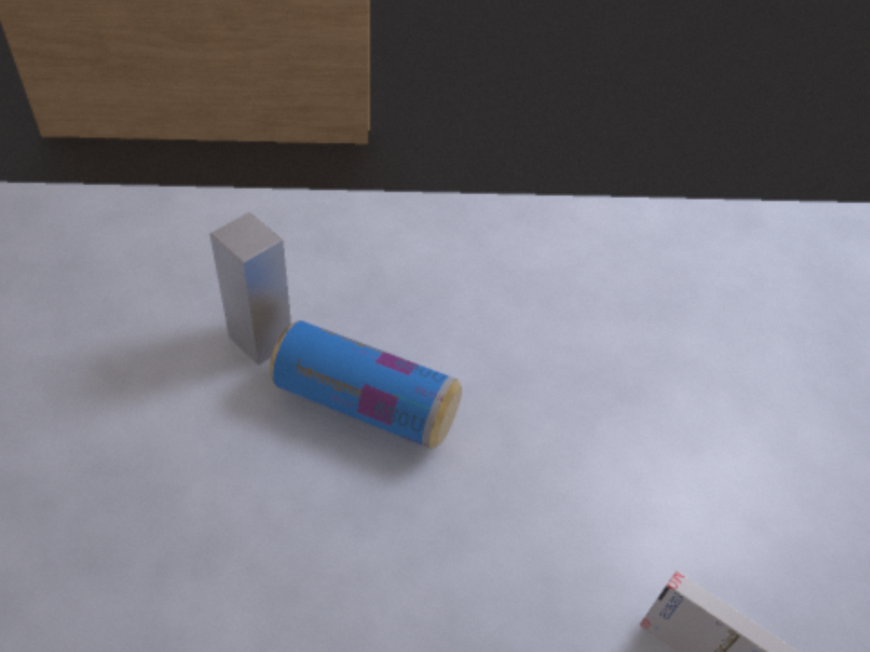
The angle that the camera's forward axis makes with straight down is 42°.
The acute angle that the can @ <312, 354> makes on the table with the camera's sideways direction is 23°.
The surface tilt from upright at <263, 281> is 0°.
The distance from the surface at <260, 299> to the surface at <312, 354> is 2 in.
